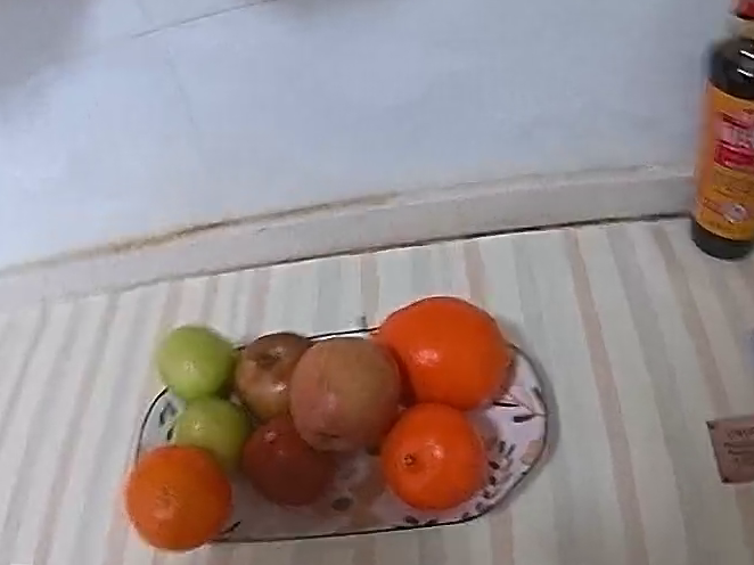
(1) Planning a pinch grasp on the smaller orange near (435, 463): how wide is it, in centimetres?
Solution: 5.9 centimetres
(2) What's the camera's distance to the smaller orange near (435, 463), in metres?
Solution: 0.386 metres
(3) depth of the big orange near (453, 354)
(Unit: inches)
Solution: 16.1 inches
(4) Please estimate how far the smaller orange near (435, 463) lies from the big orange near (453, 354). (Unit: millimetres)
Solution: 66 millimetres
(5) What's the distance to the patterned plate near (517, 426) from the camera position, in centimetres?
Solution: 43.3 centimetres
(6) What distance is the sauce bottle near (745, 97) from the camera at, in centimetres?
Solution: 38.7 centimetres
